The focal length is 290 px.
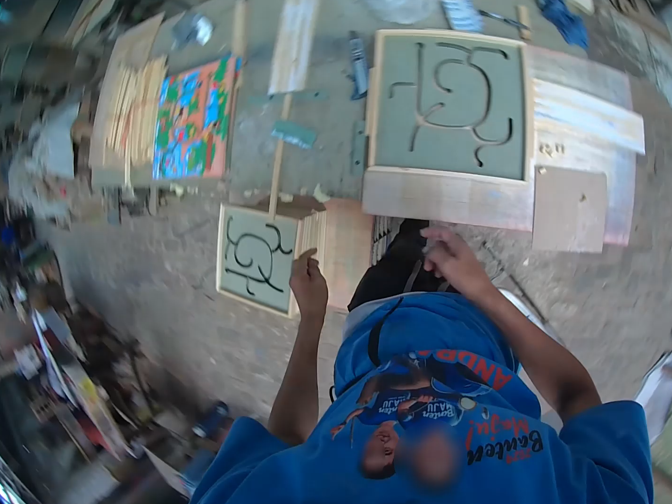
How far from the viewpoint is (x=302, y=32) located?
1.647 feet

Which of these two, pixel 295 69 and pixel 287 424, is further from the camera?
pixel 295 69

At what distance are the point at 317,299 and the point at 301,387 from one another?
161 millimetres

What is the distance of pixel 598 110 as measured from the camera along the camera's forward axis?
1.113ft

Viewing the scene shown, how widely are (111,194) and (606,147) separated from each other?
1.98m

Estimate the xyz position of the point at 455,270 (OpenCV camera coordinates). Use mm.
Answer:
(166, 27, 381)

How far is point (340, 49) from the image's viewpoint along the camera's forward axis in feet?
1.64

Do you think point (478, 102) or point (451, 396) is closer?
point (451, 396)

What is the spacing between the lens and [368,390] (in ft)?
0.92

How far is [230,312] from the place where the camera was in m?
1.66

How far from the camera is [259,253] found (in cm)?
85.6

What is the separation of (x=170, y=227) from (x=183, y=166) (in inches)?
49.56

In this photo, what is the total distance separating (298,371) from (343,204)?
607 mm

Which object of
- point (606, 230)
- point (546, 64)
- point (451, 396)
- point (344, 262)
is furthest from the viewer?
point (344, 262)

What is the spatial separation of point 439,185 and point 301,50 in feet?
1.37

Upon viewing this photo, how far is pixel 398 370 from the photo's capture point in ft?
0.96

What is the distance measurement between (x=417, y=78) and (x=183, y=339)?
2.16 metres

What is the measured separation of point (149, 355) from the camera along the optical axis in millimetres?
2012

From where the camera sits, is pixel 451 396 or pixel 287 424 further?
pixel 287 424

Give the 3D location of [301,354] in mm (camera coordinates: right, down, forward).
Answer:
(-62, 174, 469)

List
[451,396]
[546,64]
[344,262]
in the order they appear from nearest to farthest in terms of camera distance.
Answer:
1. [451,396]
2. [546,64]
3. [344,262]

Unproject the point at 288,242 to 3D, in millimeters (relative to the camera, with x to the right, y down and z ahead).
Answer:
(-134, -27, 807)

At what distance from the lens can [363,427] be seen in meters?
0.22
